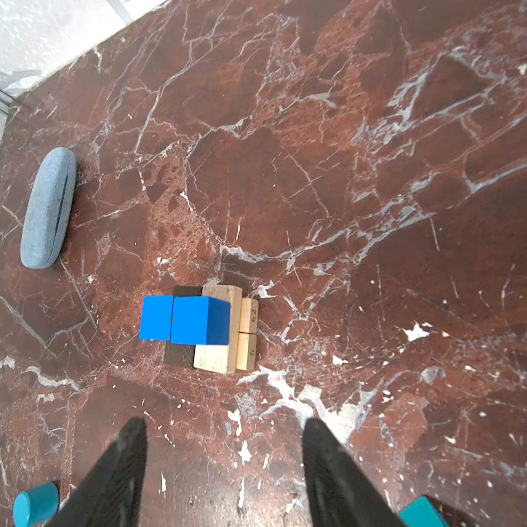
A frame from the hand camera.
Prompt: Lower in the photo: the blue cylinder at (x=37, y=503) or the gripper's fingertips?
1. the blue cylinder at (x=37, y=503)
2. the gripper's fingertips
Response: 1

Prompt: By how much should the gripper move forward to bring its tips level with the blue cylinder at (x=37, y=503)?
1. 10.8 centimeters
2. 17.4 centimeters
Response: 1

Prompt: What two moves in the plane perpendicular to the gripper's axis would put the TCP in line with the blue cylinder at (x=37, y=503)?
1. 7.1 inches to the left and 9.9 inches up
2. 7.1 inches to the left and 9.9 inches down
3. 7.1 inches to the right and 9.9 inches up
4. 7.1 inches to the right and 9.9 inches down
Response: 2

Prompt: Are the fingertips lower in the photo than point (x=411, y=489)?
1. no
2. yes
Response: 1

